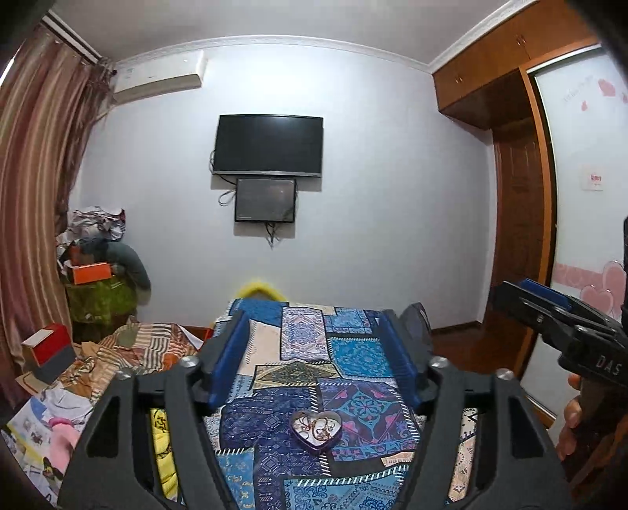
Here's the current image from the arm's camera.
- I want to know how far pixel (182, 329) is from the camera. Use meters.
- 0.99 m.
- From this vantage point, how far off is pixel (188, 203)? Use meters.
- 1.50 m.
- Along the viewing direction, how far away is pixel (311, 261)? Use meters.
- 1.68 m.
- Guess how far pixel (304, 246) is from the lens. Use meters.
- 1.66 m.
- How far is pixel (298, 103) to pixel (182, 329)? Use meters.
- 1.64 m.
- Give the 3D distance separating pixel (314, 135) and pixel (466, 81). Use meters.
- 1.32 m.
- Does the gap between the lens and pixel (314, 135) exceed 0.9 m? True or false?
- True.
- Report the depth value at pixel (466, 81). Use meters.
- 1.22 m.
